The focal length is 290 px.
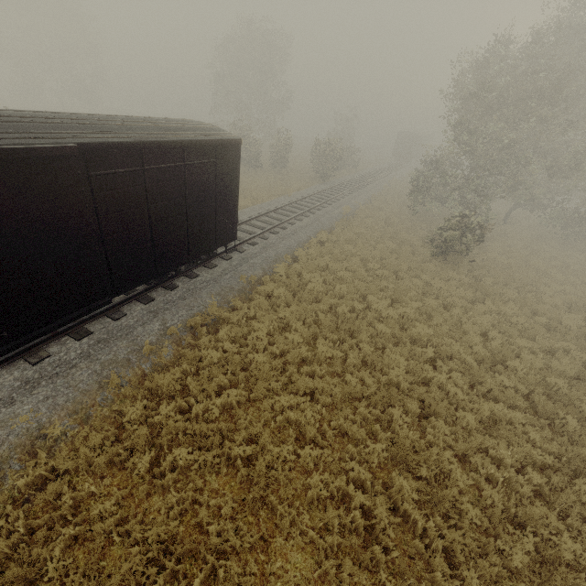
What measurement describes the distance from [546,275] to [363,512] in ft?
61.6

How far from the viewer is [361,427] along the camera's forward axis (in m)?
7.59

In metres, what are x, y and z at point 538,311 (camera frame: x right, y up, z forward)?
(11.22, -0.86, 13.38)

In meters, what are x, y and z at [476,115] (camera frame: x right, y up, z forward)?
(11.52, 11.12, 18.39)

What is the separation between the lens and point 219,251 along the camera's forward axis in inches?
500

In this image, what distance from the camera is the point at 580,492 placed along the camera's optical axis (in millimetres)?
6449

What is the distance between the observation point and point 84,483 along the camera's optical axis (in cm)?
568

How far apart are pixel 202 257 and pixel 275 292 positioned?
3090 mm

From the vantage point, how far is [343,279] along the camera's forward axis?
1414 centimetres

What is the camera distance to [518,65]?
1905 centimetres

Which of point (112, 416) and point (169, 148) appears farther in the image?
point (169, 148)

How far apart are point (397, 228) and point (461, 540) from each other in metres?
18.6

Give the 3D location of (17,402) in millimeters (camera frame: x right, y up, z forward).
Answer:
(-5884, -2340, 6266)

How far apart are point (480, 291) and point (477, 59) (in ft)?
53.1

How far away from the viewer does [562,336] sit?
1195cm

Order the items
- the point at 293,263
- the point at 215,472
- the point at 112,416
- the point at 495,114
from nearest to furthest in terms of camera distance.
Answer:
the point at 215,472 < the point at 112,416 < the point at 293,263 < the point at 495,114

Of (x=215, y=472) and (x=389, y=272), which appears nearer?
(x=215, y=472)

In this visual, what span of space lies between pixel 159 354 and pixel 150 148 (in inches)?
209

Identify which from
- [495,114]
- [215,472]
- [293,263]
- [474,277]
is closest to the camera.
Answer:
[215,472]

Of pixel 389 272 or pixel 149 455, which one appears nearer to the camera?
pixel 149 455

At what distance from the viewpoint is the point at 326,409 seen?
7.88 meters

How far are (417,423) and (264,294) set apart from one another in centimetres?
670
